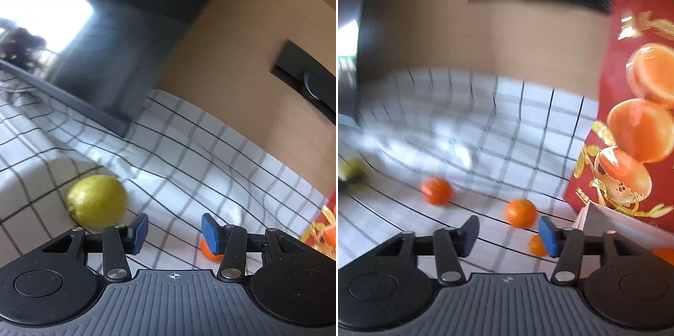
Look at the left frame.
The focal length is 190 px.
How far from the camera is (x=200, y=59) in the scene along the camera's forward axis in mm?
317

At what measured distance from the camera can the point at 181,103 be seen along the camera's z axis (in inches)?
13.32

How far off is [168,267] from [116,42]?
0.288 meters

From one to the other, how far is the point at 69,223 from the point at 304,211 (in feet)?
1.401

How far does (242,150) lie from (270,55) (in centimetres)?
19.9

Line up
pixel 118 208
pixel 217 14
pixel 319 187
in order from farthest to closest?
1. pixel 319 187
2. pixel 217 14
3. pixel 118 208

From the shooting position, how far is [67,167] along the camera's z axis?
0.201 m

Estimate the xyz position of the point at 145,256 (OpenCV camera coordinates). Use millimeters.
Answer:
(-26, 99, 198)

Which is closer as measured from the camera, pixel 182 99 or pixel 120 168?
pixel 120 168

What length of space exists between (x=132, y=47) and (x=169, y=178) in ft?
0.657

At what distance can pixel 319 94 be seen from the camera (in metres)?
0.250

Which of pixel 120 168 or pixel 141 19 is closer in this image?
pixel 141 19

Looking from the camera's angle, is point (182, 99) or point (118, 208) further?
point (182, 99)

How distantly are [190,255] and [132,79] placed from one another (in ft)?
0.774

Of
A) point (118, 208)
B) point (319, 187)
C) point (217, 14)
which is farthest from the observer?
point (319, 187)

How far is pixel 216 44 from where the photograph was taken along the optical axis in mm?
303

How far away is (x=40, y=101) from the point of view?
1.078 ft

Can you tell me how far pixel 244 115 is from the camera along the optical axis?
32.7 cm

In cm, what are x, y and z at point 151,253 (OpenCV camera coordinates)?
(-2.0, 9.9, 20.7)

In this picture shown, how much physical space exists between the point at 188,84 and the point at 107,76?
6.48 inches

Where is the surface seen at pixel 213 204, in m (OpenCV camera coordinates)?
(0.071, 0.057, 0.295)

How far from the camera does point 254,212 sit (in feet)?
0.997

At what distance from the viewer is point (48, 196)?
16.7 centimetres
